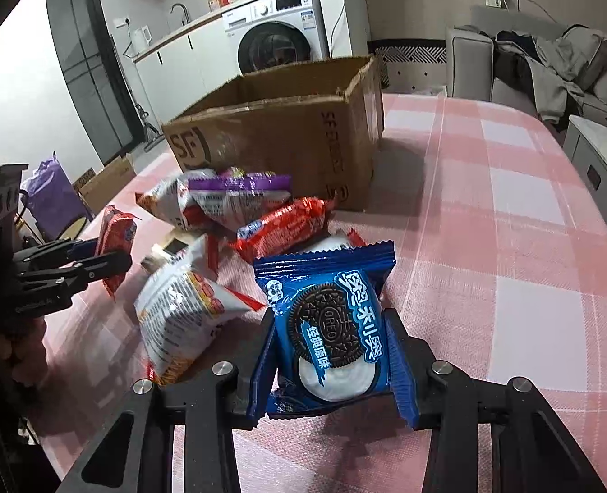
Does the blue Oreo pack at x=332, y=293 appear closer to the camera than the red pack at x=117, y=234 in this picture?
Yes.

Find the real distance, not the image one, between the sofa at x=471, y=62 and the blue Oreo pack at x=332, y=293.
64.8 inches.

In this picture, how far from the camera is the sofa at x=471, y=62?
41.3 inches.

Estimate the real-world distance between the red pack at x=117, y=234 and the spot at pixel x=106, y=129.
126.5 inches.

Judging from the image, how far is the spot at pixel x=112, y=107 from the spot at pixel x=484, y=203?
138.4 inches.

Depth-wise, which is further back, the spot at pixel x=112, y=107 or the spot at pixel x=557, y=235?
The spot at pixel x=112, y=107.

